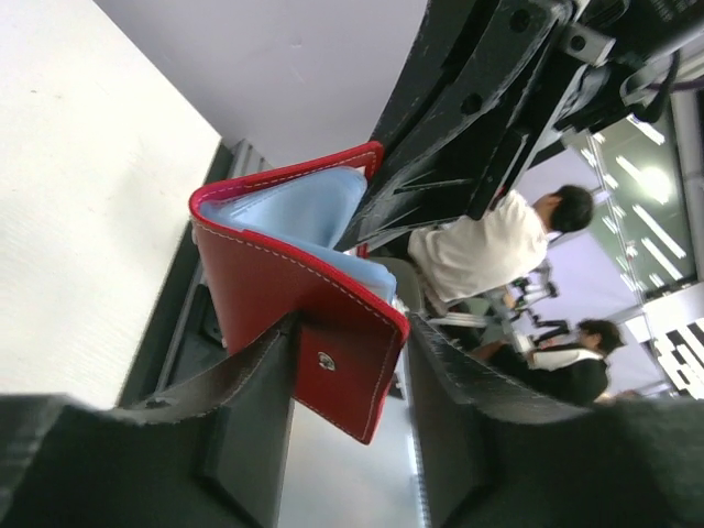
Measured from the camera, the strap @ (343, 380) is 14.8 cm away.
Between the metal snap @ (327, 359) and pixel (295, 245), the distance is 4.1 cm.
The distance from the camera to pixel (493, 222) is 190.5 cm.
